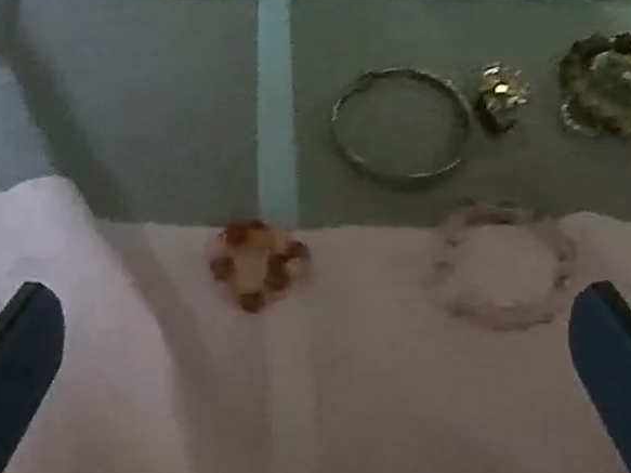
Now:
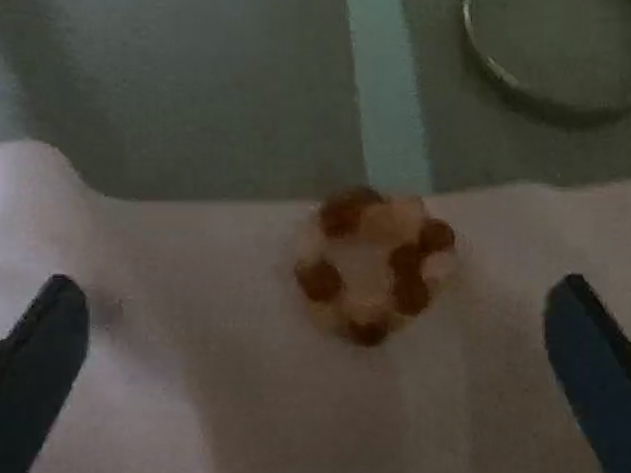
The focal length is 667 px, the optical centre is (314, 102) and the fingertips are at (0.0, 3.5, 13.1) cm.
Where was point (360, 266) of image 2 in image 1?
[248, 263]
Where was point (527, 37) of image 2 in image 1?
[374, 130]
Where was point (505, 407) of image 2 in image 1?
[335, 354]
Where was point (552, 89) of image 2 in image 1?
[385, 165]
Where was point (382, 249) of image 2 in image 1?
[262, 255]
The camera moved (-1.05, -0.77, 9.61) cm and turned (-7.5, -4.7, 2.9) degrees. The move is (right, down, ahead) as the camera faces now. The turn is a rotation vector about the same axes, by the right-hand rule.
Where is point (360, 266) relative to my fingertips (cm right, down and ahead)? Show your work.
Match in image 1: (248, 263)
Lens distortion: small
With the camera's turn undone = (248, 263) rotated by (7.5, 4.7, -2.9) degrees = (310, 174)
Shift in y = 174 − 266 = -92 px
Pixels from centre = 174 − 102 = 72 px
Depth = (focal length × move down − pixels from centre × move ahead) ÷ shift = (667 × (-0.77) − 72 × 9.61) ÷ (-92) = (-513.59 − 691.92) ÷ (-92) = -1205.51 ÷ (-92) = 13.1 cm
Right of the camera = (x − centre x) × depth ÷ focal length = (360 − 314) × 13.1 ÷ 667 = 0.9 cm
Down from the camera = (y − centre y) × depth ÷ focal length = (266 − 102) × 13.1 ÷ 667 = 3.2 cm
Offset = (right, down, depth) − fingertips = (0.9, 3.2, 13.1) − (0.0, 3.5, 13.1) = (0.9, -0.3, 0.0) cm
Between the fingers? yes
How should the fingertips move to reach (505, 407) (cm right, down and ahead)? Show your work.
Match in image 1: (335, 354)
Lens distortion: too large to triangulate
Depth ≈ 12.1 cm
Right of the camera ≈ 3.9 cm
Down from the camera ≈ 6.2 cm
Offset = (right, down, depth) − fingertips = (3.9, 6.2, 12.1) − (0.0, 3.5, 13.1) = (3.9, 2.7, -1.0) cm
Between the fingers? no
